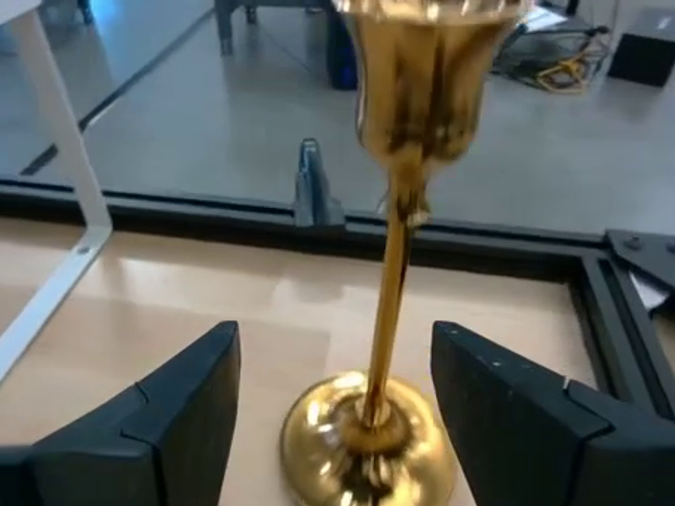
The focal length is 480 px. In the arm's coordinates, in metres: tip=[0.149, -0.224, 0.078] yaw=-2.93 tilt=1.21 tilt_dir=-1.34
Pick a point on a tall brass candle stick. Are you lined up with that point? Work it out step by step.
Tall brass candle stick: pixel (367, 457)
Going straight down, the gripper lands at: (346, 495)
Gap right in the image ≈ 0.009 m
Gap up in the image ≈ 0.011 m
Image right, in the arm's axes = (cos(yaw), sin(yaw)) = (cos(-2.93), sin(-2.93)) = (-0.978, -0.210)
Image up, in the arm's axes = (-sin(yaw), cos(yaw)) = (0.210, -0.978)
Move = gap right * image right + gap up * image up = 0.009 * (-0.978, -0.210) + 0.011 * (0.210, -0.978) = (-0.006, -0.013) m
Goal = tip + move = (0.149, -0.224) + (-0.006, -0.013) = (0.143, -0.237) m
Length of the move = sqrt((-0.006)^2 + (-0.013)^2) = 0.014 m
Lined up (within 0.02 m)? 0.014 < 0.02, so yes
